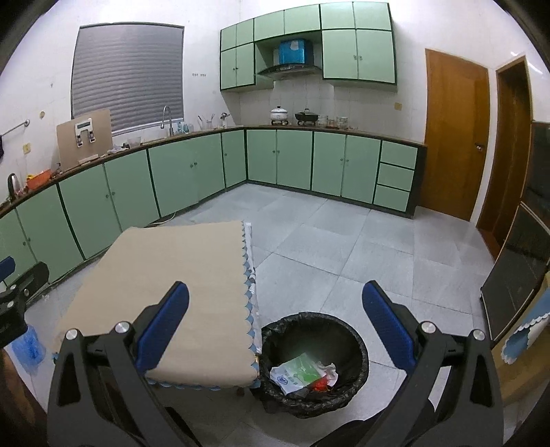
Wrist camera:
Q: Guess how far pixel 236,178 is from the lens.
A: 2.57 m.
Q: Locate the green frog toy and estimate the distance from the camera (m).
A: Not in the image.
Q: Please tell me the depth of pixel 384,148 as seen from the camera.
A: 1.70 m.
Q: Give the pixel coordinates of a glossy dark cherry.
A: Can't see any glossy dark cherry.
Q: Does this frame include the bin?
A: Yes.
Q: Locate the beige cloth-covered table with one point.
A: 152,266
